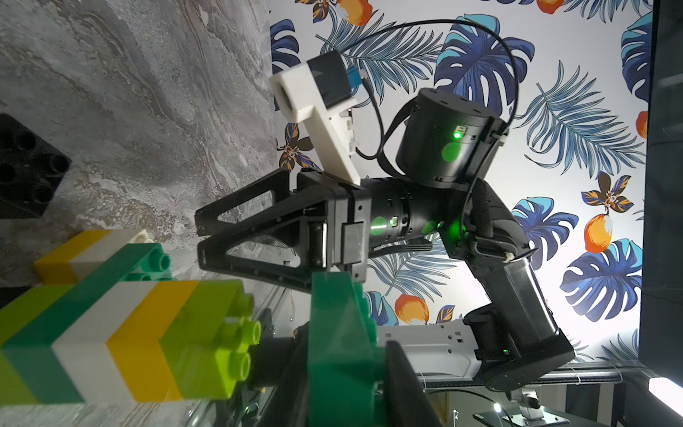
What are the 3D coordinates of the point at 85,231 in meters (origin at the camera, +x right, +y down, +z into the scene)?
(-0.151, 0.010, 0.167)

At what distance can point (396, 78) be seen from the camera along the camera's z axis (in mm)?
647

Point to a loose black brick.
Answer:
(9,175)

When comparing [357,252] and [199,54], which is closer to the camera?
[357,252]

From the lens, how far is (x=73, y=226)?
166mm

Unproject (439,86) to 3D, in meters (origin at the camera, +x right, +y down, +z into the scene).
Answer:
(0.240, -0.293, 0.648)

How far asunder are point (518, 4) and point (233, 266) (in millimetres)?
834

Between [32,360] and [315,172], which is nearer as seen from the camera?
[32,360]

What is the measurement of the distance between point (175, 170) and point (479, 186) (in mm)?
280

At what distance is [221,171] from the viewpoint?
1.152ft

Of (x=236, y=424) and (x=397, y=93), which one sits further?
(x=397, y=93)

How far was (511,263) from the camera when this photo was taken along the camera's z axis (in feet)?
0.915

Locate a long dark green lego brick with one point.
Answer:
(338, 318)

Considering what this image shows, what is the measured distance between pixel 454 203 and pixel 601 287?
0.795 metres

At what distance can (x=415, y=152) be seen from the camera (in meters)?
0.223

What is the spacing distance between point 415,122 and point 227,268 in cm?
17.2

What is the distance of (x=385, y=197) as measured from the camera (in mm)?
228

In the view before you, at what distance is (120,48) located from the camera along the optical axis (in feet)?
0.647

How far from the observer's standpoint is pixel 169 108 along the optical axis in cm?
25.1
